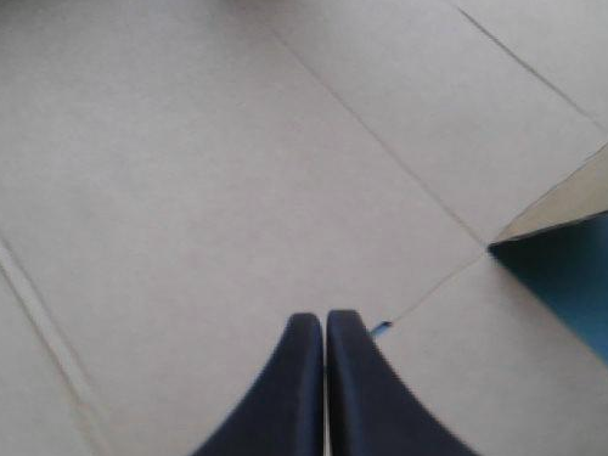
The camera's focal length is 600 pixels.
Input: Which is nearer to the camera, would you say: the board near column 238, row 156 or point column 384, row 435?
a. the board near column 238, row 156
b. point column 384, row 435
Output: b.
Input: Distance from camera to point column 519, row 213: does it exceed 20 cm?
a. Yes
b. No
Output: a.
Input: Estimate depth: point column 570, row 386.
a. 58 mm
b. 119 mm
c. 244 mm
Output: c.
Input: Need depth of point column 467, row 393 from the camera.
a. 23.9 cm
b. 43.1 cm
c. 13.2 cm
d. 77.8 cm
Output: a.
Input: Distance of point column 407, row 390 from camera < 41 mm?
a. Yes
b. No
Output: b.
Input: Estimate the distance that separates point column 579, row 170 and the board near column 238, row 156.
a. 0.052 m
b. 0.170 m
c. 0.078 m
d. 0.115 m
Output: b.
